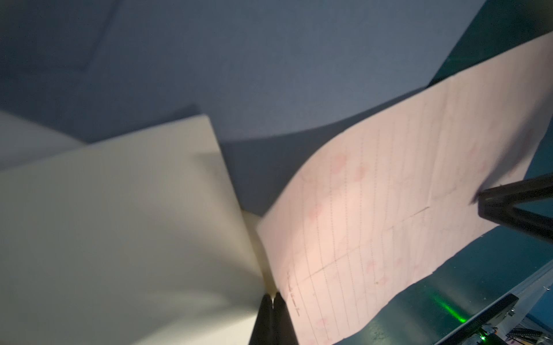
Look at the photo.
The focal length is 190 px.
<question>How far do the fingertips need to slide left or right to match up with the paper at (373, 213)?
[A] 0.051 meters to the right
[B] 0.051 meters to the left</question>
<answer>A</answer>
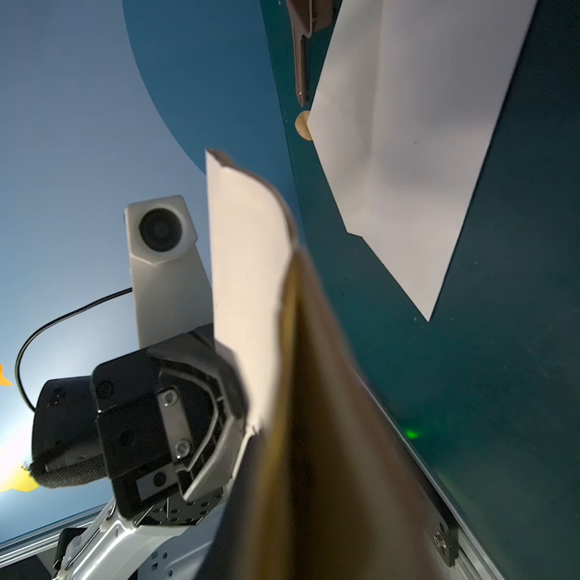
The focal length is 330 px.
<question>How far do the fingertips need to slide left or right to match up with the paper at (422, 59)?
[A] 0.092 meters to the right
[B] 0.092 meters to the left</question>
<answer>A</answer>
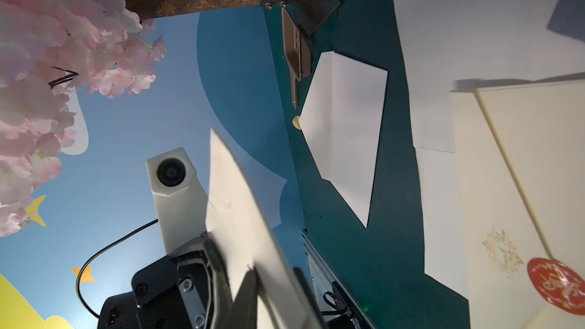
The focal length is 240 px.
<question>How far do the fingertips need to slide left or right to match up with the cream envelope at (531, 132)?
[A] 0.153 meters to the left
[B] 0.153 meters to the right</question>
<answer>B</answer>
